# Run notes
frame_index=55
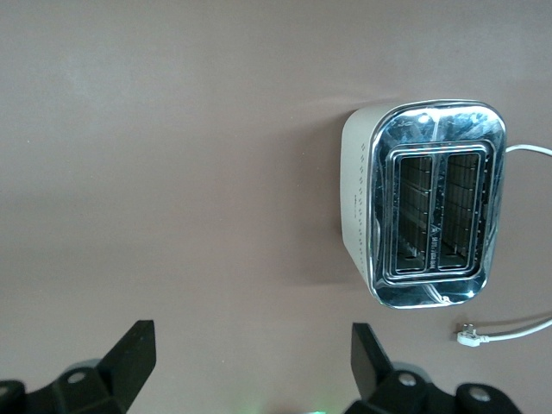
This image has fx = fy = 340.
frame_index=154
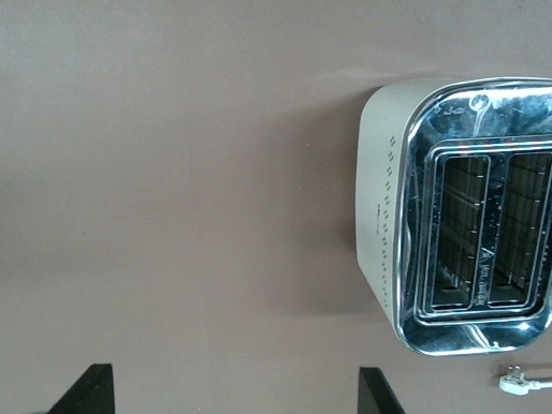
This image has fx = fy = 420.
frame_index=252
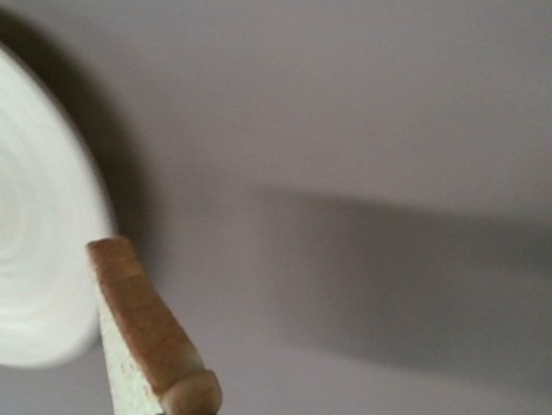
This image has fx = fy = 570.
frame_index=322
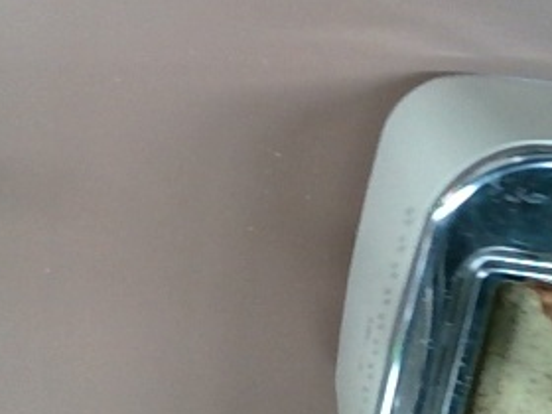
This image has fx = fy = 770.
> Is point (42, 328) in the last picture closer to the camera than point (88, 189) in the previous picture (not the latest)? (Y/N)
N
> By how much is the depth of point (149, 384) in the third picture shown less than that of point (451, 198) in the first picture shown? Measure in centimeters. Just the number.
27.2
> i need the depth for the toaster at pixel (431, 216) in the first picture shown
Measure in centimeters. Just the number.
38.1
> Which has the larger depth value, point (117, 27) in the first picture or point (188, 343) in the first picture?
point (188, 343) in the first picture
